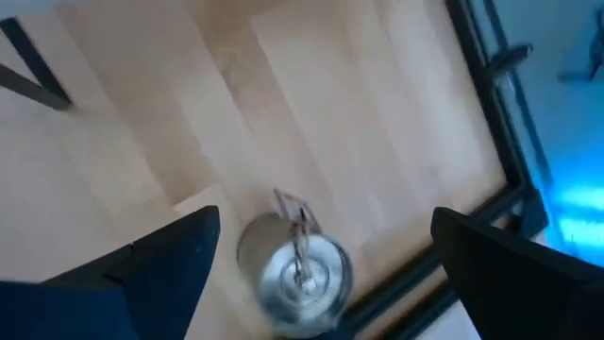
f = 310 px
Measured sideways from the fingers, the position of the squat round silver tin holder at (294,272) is 1.5 centimetres left.
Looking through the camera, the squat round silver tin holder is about 22.1 centimetres away.
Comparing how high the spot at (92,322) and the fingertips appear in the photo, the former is lower.
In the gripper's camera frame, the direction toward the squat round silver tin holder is down.
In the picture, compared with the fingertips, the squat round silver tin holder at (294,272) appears lower.
